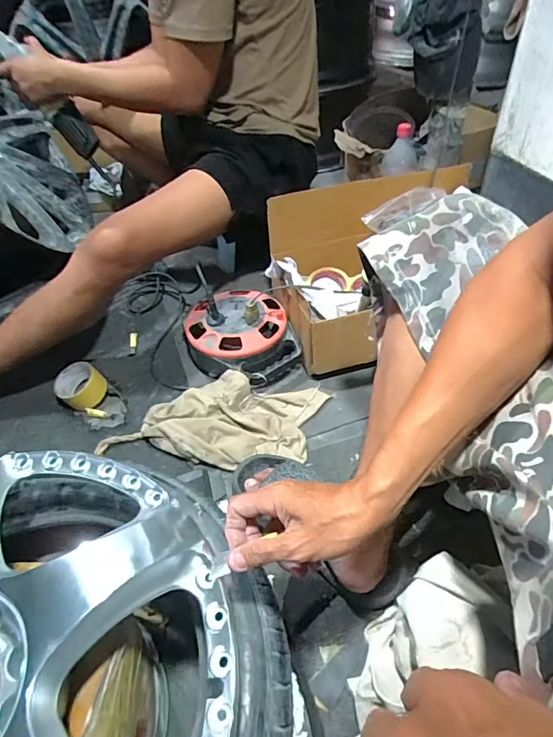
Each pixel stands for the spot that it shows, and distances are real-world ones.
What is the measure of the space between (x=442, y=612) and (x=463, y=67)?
935mm

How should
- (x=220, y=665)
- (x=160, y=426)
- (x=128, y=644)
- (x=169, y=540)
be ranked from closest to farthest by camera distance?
(x=220, y=665)
(x=128, y=644)
(x=169, y=540)
(x=160, y=426)

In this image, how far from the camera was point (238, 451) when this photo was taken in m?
0.744

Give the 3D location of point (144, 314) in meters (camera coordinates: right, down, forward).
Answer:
(-0.322, -0.133, 1.082)

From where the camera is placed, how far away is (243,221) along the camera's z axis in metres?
0.933

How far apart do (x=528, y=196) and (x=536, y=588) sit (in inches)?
30.04

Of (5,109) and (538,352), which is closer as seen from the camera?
(538,352)

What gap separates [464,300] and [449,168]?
726mm

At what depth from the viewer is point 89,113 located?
970mm

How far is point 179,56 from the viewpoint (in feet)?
2.626

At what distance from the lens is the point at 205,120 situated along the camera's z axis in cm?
90.7

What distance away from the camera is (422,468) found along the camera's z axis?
1.204 ft

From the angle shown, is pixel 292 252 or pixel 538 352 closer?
pixel 538 352

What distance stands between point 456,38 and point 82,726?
1.093m

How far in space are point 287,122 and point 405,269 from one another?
1.843 feet

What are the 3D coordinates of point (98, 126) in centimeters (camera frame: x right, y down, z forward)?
(-41.8, -56.9, 104.0)

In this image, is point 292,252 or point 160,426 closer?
point 160,426

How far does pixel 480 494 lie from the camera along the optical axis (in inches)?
15.76

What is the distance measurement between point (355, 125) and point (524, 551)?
4.639 feet

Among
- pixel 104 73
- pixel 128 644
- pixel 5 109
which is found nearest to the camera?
pixel 128 644

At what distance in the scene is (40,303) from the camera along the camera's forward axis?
748 mm

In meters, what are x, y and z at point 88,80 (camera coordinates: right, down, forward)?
(-0.363, -0.559, 0.859)

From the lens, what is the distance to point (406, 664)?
479 millimetres
